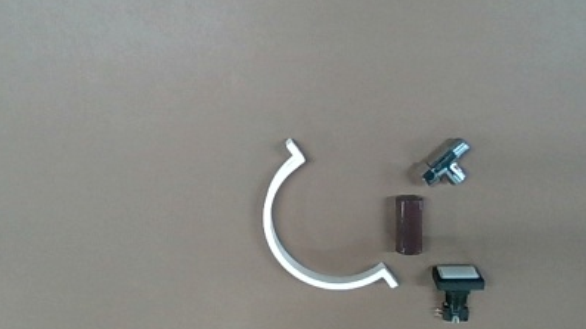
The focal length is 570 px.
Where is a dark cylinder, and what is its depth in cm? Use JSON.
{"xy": [408, 202], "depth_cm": 61.1}
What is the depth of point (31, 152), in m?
0.655
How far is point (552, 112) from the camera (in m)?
0.608
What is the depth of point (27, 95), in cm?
64.4
